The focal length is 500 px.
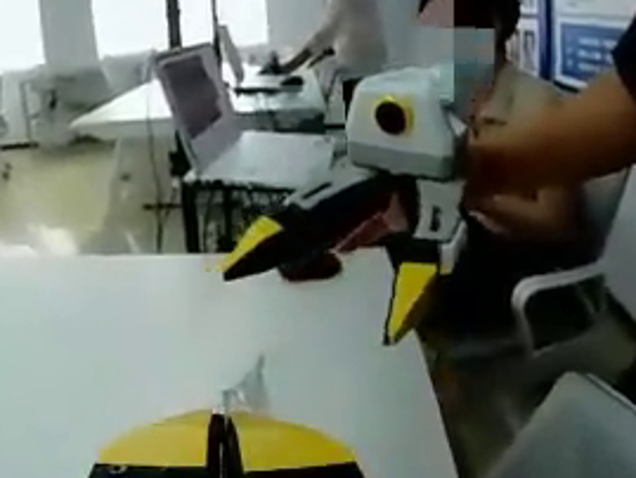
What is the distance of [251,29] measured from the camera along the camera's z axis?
4406mm

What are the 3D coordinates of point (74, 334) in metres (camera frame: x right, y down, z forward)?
(-0.336, 0.144, 0.639)

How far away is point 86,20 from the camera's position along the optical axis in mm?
4279

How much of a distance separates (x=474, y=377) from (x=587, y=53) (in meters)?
1.55

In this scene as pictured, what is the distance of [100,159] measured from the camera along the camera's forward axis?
430.0 cm

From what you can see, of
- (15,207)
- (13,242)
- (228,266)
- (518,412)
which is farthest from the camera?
(15,207)

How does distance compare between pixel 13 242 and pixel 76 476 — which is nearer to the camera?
pixel 76 476

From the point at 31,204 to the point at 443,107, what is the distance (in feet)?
12.20

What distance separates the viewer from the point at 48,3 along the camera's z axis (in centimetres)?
416.1

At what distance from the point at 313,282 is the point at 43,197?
3.41m

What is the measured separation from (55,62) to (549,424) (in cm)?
531.3

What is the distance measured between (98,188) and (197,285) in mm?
3267

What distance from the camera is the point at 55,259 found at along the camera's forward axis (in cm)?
84.6

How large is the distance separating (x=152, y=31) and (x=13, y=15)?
5.260 feet

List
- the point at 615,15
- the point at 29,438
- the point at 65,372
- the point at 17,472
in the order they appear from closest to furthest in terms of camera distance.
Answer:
the point at 17,472 → the point at 29,438 → the point at 65,372 → the point at 615,15

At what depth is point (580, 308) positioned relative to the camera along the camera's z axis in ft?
3.85

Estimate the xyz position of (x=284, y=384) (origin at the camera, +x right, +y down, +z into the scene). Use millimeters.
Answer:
(-34, 171, 572)

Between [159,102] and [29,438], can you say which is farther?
[159,102]

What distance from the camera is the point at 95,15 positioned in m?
4.28

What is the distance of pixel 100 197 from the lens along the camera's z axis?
3.42 meters

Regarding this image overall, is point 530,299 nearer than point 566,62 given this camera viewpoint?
Yes

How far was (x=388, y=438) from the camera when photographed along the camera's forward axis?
49.2 centimetres

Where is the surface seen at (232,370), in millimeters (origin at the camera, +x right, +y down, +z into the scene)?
(-99, 162, 595)
